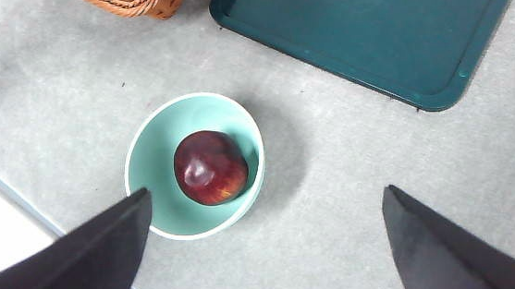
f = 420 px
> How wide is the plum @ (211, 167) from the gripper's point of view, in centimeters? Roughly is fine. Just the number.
6
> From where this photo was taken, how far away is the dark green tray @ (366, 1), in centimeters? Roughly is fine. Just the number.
40
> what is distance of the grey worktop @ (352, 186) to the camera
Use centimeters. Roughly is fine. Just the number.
35
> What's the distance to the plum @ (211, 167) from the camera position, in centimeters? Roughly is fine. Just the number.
33
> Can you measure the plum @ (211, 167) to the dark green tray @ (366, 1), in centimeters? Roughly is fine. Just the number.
22
